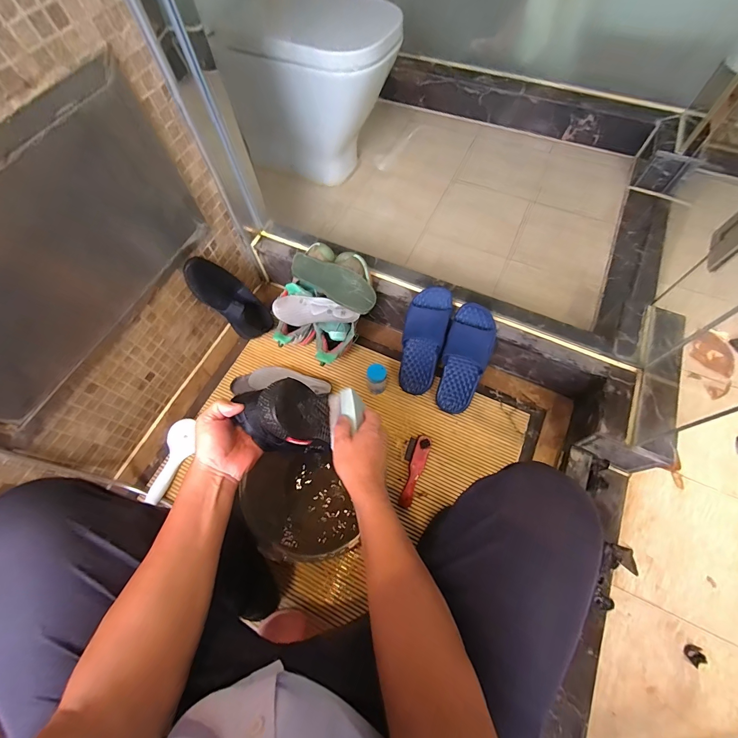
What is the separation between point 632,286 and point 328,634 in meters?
1.205

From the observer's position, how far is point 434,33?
53.17 inches

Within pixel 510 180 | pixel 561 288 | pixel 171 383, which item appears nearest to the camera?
pixel 171 383

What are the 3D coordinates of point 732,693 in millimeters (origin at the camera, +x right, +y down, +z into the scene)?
(682, 609, 642)

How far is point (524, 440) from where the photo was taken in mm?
859

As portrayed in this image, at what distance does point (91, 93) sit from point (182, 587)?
0.734 meters

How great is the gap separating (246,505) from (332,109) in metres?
1.179

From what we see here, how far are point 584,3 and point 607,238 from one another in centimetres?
82.1

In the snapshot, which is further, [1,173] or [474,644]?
[1,173]

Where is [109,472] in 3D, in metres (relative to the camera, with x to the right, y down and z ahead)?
(-0.653, 0.259, 0.859)

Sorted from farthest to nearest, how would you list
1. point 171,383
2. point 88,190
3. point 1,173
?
point 171,383
point 88,190
point 1,173

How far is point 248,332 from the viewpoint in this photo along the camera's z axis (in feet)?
3.272

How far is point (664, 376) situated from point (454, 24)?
1.485m

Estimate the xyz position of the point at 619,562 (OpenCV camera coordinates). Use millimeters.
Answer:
(537, 415, 733)

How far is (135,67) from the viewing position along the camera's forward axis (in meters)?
0.587

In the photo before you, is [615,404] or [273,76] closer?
[615,404]

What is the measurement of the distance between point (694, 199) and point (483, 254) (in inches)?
32.06

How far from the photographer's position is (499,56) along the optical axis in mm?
1331

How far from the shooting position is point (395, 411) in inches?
35.61

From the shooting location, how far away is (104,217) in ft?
2.031

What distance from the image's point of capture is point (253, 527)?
64.7cm

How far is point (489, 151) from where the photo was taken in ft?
4.504

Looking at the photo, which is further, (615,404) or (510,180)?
(510,180)
